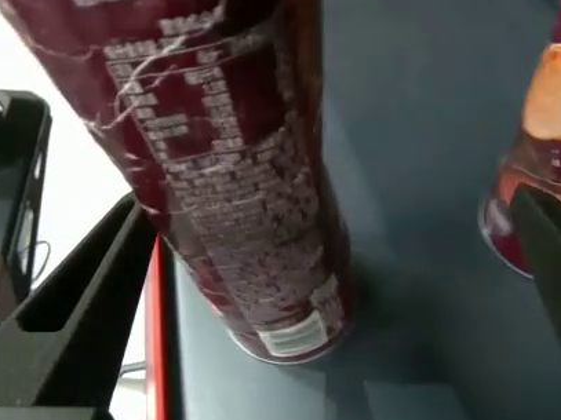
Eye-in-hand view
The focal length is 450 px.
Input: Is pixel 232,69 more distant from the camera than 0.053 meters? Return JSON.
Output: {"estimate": true}
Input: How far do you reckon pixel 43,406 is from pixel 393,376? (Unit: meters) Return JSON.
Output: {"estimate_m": 0.162}
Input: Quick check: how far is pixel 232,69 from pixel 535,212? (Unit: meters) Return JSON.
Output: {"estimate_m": 0.081}
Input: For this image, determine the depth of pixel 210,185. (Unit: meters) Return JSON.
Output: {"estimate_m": 0.095}
